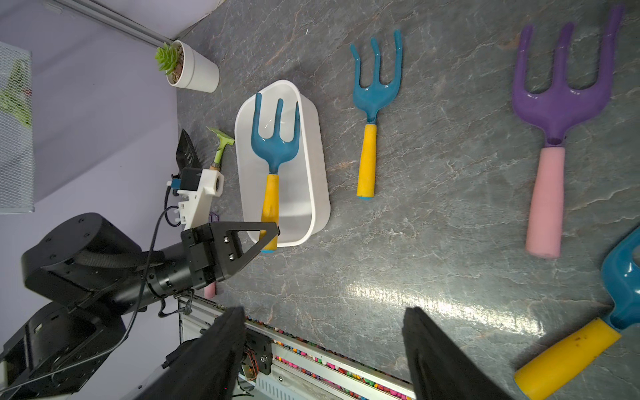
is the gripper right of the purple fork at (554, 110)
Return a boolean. False
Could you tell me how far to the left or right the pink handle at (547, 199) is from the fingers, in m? Right by 0.221 meters
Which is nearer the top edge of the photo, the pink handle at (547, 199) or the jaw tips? The pink handle at (547, 199)
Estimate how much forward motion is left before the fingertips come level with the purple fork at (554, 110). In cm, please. 17.5 centimeters
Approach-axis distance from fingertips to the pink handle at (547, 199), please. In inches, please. 5.3 inches
